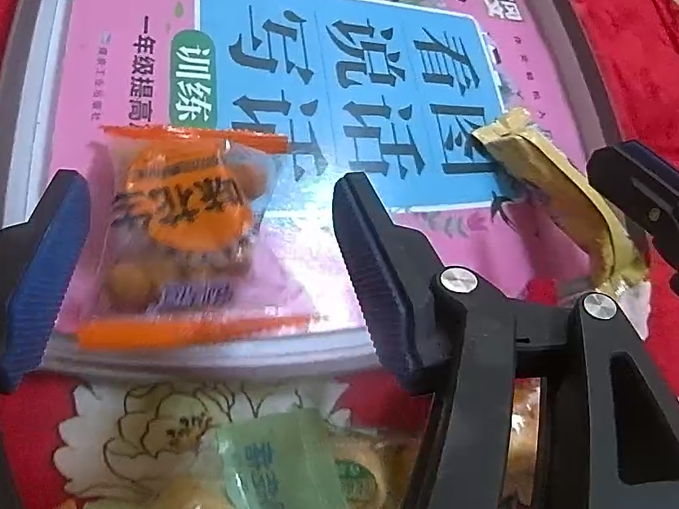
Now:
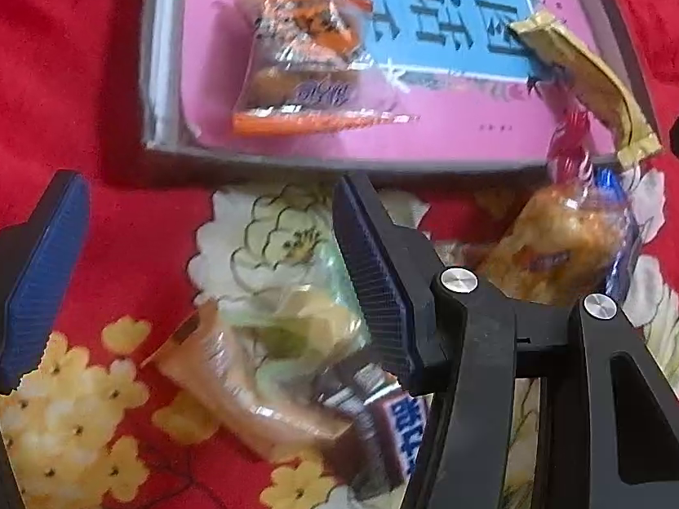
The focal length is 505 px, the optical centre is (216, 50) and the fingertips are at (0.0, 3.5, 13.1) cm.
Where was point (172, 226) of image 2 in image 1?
[31, 419]
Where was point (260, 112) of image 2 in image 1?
[118, 316]
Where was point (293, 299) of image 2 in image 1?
[170, 499]
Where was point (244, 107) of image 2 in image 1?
[99, 308]
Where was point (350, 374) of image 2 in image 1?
out of view
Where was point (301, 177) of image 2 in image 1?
[180, 372]
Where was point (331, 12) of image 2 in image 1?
[219, 179]
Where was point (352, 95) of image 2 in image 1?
[239, 290]
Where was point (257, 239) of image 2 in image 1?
[133, 429]
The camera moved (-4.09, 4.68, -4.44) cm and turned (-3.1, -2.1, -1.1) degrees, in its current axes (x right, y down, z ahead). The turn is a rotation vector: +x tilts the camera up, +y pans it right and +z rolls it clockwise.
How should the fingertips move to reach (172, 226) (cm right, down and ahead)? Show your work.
Same point in image 1: (31, 419)
Lens distortion: too large to triangulate
Estimated depth ≈ 17.5 cm
Right of the camera ≈ -1.6 cm
Down from the camera ≈ 6.4 cm
From the fingertips = (right, down, depth) - fingertips = (-1.6, 6.4, 17.5) - (0.0, 3.5, 13.1) = (-1.6, 2.9, 4.4) cm
Between the fingers? no
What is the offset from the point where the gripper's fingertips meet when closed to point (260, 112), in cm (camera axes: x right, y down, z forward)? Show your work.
Same point in image 1: (118, 316)
Lens distortion: too large to triangulate
Estimated depth ≈ 17.4 cm
Right of the camera = (x - centre x) · depth / focal length = (260 - 216) · 17.4 / 505 = 1.5 cm
Down from the camera = (y - centre y) · depth / focal length = (112 - 50) · 17.4 / 505 = 2.1 cm
From the fingertips = (right, down, depth) - fingertips = (1.5, 2.1, 17.4) - (0.0, 3.5, 13.1) = (1.5, -1.4, 4.3) cm
Between the fingers? no
